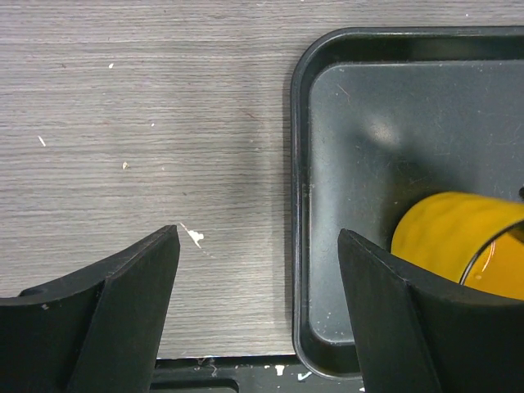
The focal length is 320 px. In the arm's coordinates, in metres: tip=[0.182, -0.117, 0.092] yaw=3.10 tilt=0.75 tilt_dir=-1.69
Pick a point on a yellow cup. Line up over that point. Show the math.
Yellow cup: pixel (458, 237)
Spot straight below the gripper: (249, 205)
Offset right in the image ≈ 0.107 m
Offset up in the image ≈ -0.006 m
Image right, in the arm's axes = (cos(yaw), sin(yaw)) = (cos(3.10), sin(3.10)) = (-0.999, 0.042)
Image up, in the arm's axes = (-sin(yaw), cos(yaw)) = (-0.042, -0.999)
Move = offset right × image right + offset up × image up = 0.107 × (-0.999, 0.042) + (-0.006) × (-0.042, -0.999) = (-0.107, 0.010) m
New position = tip + move = (0.182, -0.117) + (-0.107, 0.010) = (0.075, -0.107) m
Length of the move = √((-0.107)² + 0.010²) = 0.107 m
Already lined up (within 0.02 m)? 0.107 ≥ 0.02, so no
